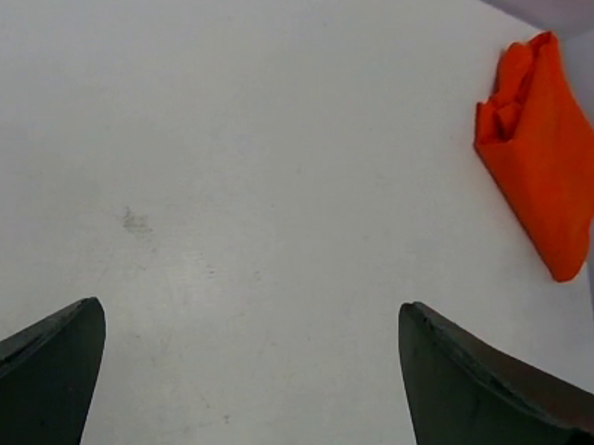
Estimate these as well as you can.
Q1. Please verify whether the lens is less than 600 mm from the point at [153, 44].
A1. yes

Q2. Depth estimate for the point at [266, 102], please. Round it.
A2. 43 cm

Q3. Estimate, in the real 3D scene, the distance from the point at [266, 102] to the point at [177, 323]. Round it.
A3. 18 cm

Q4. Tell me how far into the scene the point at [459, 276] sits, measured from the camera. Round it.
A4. 55 cm

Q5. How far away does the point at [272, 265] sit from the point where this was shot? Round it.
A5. 41 cm

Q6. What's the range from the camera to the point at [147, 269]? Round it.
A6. 34 cm

